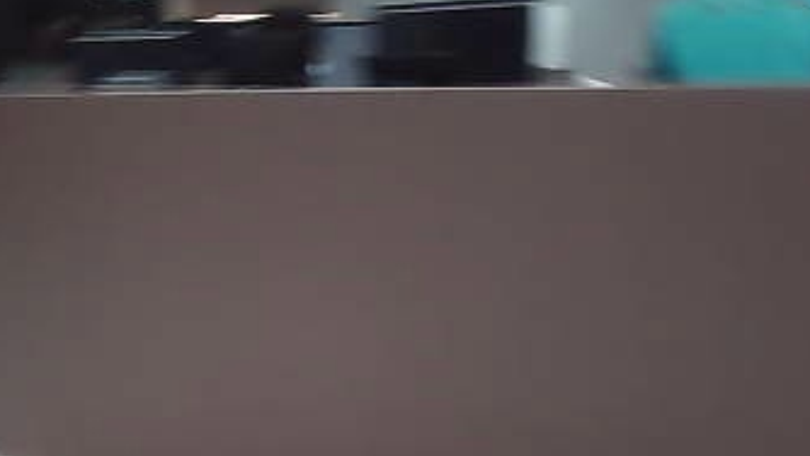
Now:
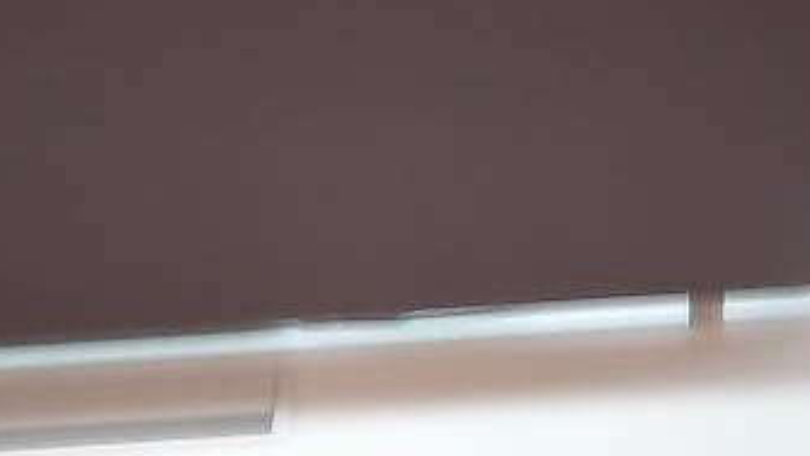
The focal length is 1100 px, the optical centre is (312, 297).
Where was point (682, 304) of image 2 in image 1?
out of view
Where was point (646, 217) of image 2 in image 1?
out of view
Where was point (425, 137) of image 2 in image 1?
out of view
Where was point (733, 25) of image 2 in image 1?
out of view
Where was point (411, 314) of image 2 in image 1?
out of view
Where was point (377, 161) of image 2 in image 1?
out of view
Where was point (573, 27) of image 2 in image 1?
out of view
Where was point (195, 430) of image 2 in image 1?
out of view
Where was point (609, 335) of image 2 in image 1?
out of view
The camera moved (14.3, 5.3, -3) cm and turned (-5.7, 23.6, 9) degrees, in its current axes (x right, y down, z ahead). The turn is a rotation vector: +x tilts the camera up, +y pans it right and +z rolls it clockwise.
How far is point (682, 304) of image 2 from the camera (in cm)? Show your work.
Match in image 1: out of view, so can't triangulate
Depth ≈ 84.4 cm
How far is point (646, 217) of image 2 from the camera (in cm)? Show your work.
Match in image 1: out of view, so can't triangulate
Depth ≈ 77.4 cm
